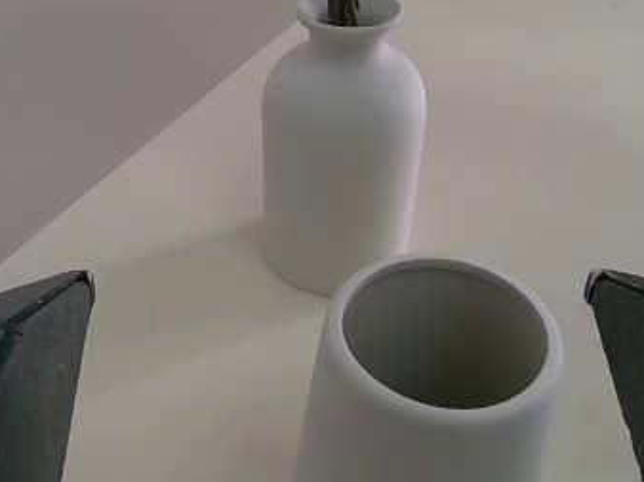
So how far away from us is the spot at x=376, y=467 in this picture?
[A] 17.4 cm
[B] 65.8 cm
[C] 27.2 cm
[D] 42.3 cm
A

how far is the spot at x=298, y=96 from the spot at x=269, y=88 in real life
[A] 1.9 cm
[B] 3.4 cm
A

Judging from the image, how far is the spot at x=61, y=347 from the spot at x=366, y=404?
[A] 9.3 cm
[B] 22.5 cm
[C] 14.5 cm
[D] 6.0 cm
A

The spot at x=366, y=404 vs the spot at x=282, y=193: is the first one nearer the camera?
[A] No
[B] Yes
B

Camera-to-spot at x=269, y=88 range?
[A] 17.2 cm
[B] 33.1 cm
B

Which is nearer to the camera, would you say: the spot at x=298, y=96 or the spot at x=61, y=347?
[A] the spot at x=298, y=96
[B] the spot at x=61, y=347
B

